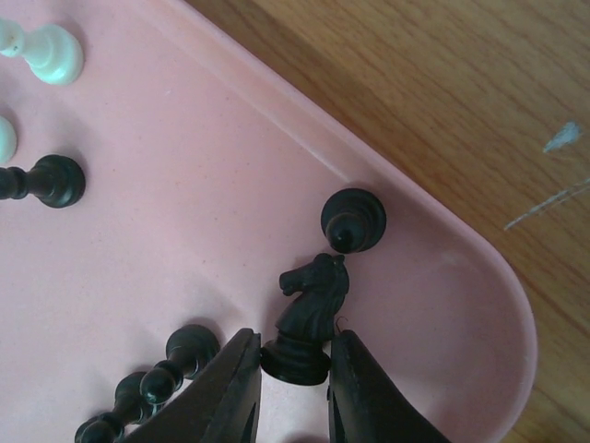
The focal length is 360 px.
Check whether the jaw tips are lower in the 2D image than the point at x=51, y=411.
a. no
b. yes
a
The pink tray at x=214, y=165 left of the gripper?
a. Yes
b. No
a
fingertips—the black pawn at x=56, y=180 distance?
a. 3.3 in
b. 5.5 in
a
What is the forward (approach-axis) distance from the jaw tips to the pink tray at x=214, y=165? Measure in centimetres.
2.3 cm
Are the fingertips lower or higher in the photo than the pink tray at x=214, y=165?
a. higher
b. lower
b
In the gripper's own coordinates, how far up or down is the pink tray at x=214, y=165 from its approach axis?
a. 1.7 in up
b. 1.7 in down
a
